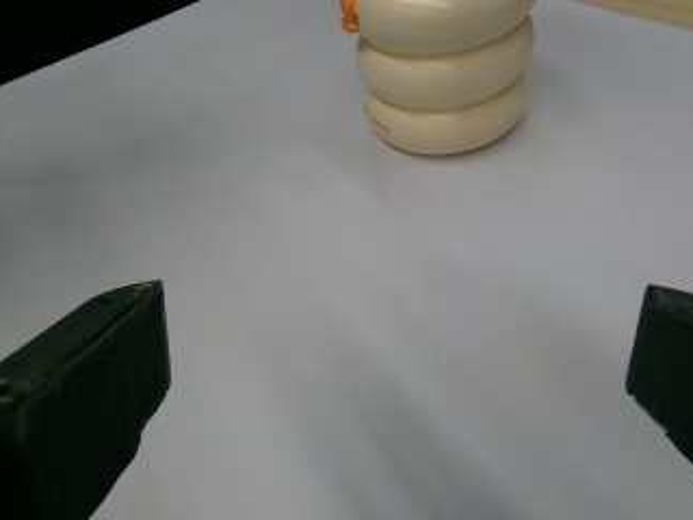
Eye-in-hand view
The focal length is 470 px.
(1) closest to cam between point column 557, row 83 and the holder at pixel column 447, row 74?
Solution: the holder at pixel column 447, row 74
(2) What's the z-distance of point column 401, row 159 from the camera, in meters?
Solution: 0.298 m
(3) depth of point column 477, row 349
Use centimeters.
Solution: 20.7 cm
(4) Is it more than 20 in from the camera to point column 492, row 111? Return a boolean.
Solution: false
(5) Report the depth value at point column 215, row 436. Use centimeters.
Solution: 20.4 cm
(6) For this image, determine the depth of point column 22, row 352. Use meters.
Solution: 0.064 m
